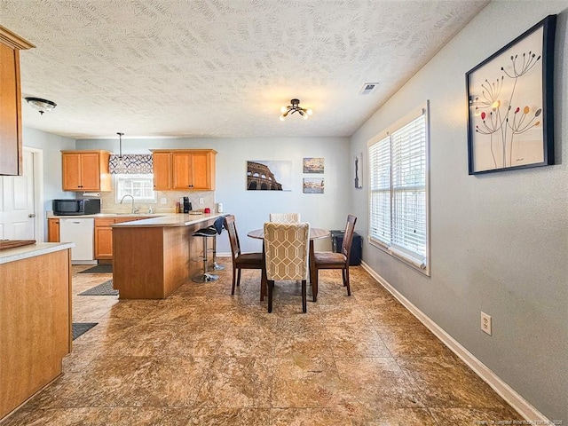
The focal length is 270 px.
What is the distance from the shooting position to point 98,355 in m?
2.03

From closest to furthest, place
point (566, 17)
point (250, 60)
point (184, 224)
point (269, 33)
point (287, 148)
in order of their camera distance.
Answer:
point (566, 17) < point (269, 33) < point (250, 60) < point (184, 224) < point (287, 148)

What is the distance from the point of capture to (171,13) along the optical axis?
1.78 metres

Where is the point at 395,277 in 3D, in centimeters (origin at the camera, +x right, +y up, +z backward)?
(131, -76, -318)

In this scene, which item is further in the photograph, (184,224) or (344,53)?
(184,224)

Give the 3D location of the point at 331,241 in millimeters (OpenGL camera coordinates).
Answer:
(935, -568, -5312)

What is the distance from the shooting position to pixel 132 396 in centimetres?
160

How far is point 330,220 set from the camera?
5.45 metres

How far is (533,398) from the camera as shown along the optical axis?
1.38 m

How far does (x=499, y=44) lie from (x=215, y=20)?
1.78 meters

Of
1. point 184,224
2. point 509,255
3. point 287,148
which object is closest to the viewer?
point 509,255

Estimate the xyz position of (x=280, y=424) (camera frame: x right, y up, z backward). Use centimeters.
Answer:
(-2, -109, -139)

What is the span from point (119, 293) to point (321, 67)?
336cm

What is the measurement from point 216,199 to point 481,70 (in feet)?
15.1

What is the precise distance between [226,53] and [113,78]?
1.35 meters

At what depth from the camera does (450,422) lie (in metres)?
1.40

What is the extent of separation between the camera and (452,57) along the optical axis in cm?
204

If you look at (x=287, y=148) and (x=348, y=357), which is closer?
(x=348, y=357)

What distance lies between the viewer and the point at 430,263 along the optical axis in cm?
237

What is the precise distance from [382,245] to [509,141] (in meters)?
2.28

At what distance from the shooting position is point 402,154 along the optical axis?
2969mm

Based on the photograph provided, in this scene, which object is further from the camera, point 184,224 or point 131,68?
point 184,224

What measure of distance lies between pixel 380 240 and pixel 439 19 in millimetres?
2524
